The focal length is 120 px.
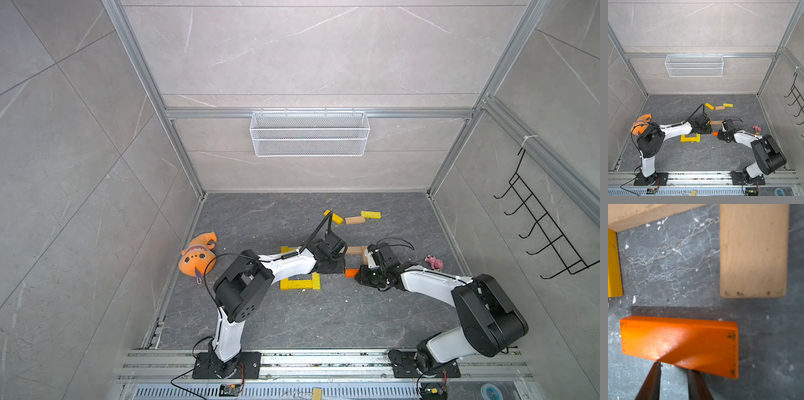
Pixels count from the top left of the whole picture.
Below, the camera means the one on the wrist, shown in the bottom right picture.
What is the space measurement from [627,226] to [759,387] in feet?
0.482

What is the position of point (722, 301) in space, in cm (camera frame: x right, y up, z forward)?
(1.0, 0.0, 8.9)

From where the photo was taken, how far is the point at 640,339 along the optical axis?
85 mm

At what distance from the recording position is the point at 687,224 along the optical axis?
0.282 ft

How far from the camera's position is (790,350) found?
8.7cm

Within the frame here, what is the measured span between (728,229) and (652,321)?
0.072m

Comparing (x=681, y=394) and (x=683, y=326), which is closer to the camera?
(x=683, y=326)

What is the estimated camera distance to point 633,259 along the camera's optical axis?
9.6 cm

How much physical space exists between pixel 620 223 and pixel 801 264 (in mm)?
122

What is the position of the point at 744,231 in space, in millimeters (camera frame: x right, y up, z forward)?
(19, 34, 69)

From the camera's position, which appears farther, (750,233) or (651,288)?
(651,288)

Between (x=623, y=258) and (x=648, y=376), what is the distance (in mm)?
94

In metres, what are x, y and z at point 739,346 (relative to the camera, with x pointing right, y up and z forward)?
(0.021, -0.028, 0.091)

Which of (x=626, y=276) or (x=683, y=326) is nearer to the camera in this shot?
(x=683, y=326)

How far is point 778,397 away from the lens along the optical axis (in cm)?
9.1

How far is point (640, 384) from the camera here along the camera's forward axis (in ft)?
0.363

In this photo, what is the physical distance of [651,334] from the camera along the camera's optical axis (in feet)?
0.271

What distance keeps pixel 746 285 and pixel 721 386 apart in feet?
0.231

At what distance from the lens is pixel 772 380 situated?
91 mm

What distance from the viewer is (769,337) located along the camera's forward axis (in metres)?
0.088

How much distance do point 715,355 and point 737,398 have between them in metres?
0.040
